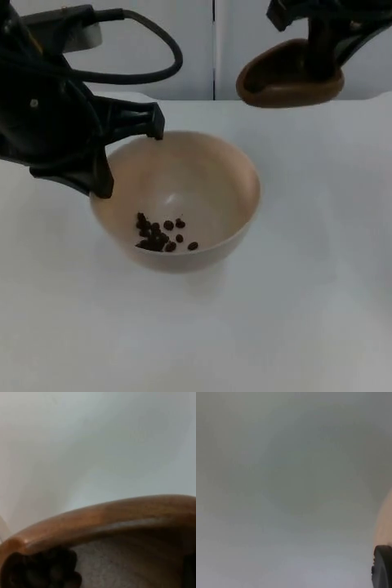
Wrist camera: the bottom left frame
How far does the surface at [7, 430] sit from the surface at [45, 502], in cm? 8.8
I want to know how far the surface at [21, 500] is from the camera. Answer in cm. 32.6
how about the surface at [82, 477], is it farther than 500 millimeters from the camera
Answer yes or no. No.
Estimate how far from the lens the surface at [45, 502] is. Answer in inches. 12.8
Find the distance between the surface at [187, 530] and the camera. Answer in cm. 11.6
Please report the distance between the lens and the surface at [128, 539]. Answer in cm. 12.8
